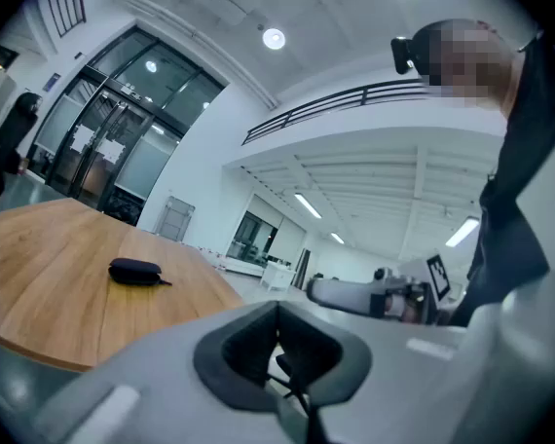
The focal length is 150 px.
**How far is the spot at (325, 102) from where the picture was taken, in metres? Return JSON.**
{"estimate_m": 1.931}

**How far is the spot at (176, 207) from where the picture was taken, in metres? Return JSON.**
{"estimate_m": 2.688}

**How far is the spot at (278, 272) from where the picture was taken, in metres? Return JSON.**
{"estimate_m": 3.639}

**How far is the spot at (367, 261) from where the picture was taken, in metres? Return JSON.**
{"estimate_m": 4.323}

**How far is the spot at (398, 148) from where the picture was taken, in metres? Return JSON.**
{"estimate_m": 1.253}

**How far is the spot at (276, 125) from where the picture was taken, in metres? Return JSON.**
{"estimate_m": 2.616}

